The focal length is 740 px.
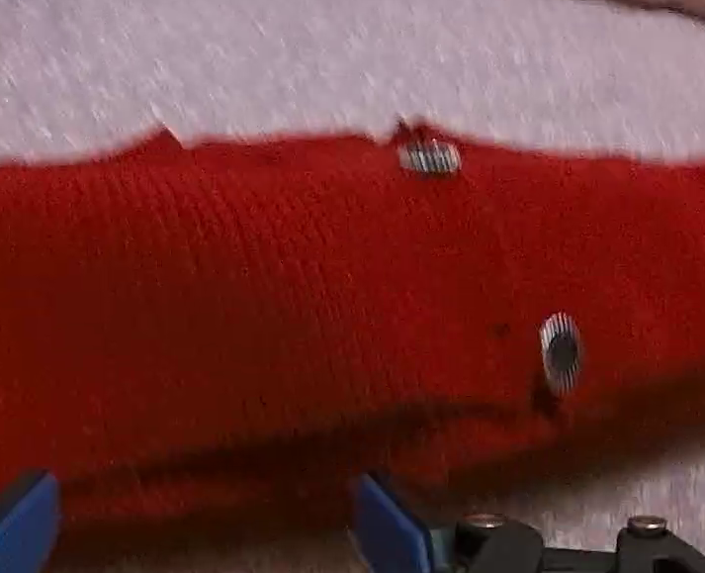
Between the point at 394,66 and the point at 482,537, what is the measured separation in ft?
1.489

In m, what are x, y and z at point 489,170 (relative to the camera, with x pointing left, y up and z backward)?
(-0.047, 0.039, -0.247)

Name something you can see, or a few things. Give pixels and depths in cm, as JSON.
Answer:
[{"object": "round striped button", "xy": [560, 356], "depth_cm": 21.6}, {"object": "red knitted cardigan", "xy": [260, 305], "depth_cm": 18.2}, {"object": "pink flowered bedspread", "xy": [110, 47], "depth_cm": 46.0}]

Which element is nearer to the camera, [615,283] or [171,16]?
[615,283]

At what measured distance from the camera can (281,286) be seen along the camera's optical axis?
18.6 cm

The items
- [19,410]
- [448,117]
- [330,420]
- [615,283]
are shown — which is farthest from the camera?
[448,117]

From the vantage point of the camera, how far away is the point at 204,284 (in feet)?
0.590

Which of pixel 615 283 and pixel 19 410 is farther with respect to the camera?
pixel 615 283

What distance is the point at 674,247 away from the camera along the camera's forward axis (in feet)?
0.865

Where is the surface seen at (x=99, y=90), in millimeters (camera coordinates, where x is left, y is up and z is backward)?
(147, 119, -413)

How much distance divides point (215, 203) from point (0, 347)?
67mm

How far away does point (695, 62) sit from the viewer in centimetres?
70.4

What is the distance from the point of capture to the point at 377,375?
0.611 feet

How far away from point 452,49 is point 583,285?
0.375m

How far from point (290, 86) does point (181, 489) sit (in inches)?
13.31

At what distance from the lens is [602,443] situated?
0.242 m

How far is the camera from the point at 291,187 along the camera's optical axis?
20.8 centimetres

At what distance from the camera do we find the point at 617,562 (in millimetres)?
94
